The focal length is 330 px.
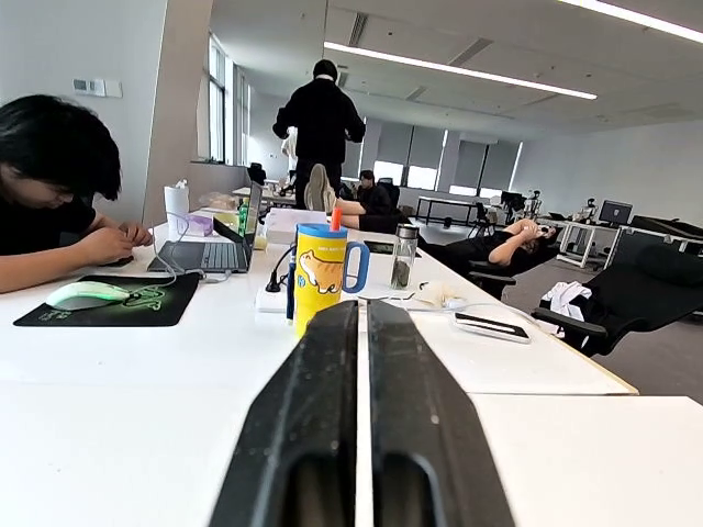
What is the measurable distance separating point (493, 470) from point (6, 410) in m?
0.521

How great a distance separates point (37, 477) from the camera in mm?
290

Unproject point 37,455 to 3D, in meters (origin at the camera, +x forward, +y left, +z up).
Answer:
(0.311, 0.305, -0.159)

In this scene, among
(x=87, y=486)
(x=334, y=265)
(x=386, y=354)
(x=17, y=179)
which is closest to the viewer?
(x=386, y=354)

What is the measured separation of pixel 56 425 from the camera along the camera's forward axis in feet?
1.143

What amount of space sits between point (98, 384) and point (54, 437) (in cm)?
9.1

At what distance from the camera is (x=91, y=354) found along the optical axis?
18.79 inches

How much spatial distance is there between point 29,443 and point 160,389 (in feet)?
0.420

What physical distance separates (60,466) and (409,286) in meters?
0.824

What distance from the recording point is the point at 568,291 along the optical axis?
154.2 cm

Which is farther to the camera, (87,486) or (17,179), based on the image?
(17,179)

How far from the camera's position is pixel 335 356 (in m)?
0.065

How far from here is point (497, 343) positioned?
68.0 centimetres

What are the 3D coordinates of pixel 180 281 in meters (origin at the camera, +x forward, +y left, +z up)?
(0.784, 0.419, 0.014)

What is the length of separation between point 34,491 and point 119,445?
7.1 centimetres

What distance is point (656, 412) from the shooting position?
0.506 m

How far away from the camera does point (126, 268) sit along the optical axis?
825 mm

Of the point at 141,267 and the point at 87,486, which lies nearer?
the point at 87,486

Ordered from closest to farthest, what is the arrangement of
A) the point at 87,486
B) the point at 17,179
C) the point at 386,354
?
the point at 386,354, the point at 87,486, the point at 17,179

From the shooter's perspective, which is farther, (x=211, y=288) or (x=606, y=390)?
(x=211, y=288)

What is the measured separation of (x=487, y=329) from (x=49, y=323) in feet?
2.630

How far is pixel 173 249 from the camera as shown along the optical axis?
100.6 cm

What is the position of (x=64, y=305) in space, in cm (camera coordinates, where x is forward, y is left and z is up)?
(58.8, 52.0, -3.2)
